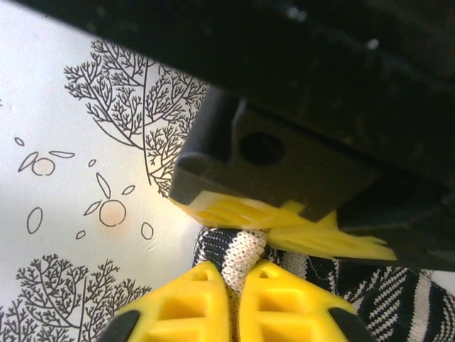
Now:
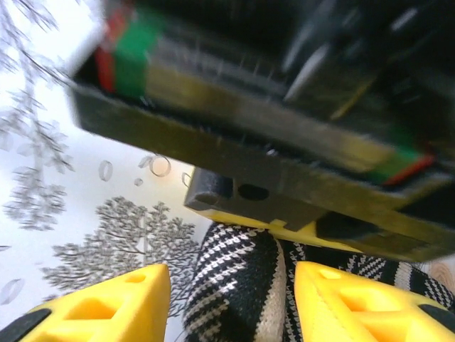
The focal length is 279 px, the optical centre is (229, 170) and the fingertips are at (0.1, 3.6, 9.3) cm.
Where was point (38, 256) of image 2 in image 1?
out of view
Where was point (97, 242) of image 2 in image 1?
[14, 317]
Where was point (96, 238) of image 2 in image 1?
[13, 311]
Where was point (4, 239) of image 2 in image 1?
out of view
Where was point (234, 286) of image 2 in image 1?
out of view
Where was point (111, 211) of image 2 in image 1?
[37, 274]
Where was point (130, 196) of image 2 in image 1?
[67, 253]
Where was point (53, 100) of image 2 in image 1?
out of view
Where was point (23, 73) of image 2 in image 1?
out of view
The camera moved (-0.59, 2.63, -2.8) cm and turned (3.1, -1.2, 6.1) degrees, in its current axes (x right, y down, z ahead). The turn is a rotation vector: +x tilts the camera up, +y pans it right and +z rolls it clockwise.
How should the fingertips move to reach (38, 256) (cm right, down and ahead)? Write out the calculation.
Same point in image 1: out of view, so can't triangulate
Estimated depth ≈ 9.9 cm
Right of the camera = (x - centre x) × depth / focal length = (38 - 229) × 9.9 / 279 = -6.8 cm
Down from the camera = (y - centre y) × depth / focal length = (256 - 170) × 9.9 / 279 = 3.1 cm
Offset = (right, down, depth) - fingertips = (-6.8, 3.1, 9.9) - (0.1, 3.6, 9.3) = (-6.9, -0.5, 0.6) cm
Between the fingers? no
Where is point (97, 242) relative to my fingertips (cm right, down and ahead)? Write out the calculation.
Same point in image 1: (14, 317)
Lens distortion: small
With the camera's turn undone = (14, 317) rotated by (-3.1, 1.2, -6.1) degrees = (34, 357)
Shift in y = 357 - 242 = 115 px
Pixels from centre = 357 - 170 = 187 px
Depth = (focal length × move down - pixels from centre × move ahead) / shift = (279 × 2.63 - 187 × (-2.8)) / 115 = (733.77 - (-523.6)) / 115 = 1257.37 / 115 = 10.9 cm
Right of the camera = (x - centre x) × depth / focal length = (97 - 229) × 10.9 / 279 = -5.2 cm
Down from the camera = (y - centre y) × depth / focal length = (242 - 170) × 10.9 / 279 = 2.8 cm
Offset = (right, down, depth) - fingertips = (-5.2, 2.8, 10.9) - (0.1, 3.6, 9.3) = (-5.3, -0.8, 1.6) cm
Between the fingers? no
